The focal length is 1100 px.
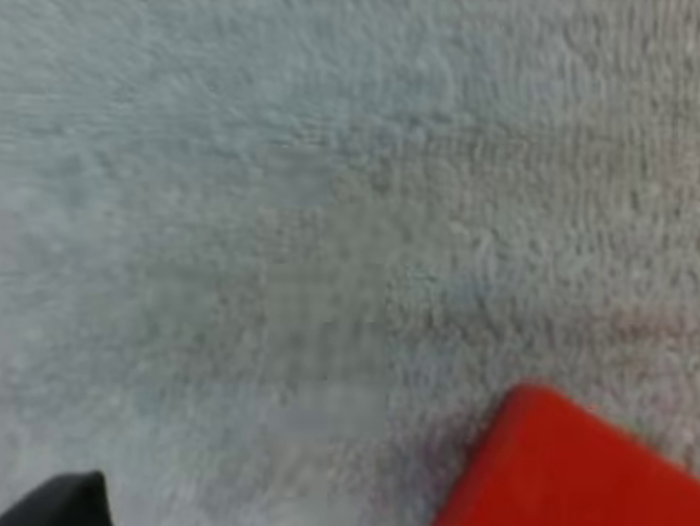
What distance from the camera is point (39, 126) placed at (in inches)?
8.65

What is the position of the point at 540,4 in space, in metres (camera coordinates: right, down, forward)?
(0.038, -0.051, 0.221)

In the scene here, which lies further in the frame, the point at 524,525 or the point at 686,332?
the point at 686,332

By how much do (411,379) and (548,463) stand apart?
0.146ft

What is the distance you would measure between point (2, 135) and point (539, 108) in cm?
10.4

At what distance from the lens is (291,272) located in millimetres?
216

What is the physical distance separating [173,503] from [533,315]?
0.256ft

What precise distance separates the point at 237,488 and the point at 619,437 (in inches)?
2.98

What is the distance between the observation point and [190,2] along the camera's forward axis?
0.728ft

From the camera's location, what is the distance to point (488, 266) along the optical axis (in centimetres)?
21.6

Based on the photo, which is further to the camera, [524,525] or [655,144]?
[655,144]

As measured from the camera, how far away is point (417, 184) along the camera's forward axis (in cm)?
21.8

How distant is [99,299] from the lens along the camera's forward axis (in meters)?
0.22

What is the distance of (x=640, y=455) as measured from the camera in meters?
0.17

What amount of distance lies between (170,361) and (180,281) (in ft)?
0.05

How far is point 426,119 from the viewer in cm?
21.9

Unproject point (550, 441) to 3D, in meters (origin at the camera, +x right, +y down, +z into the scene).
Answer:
(0.032, 0.029, 0.175)

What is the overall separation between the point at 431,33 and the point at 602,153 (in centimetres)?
4.1

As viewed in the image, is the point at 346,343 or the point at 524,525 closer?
the point at 524,525

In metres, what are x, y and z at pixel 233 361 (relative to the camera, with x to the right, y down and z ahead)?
(-0.022, 0.019, 0.214)

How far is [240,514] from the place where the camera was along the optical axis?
0.21 metres
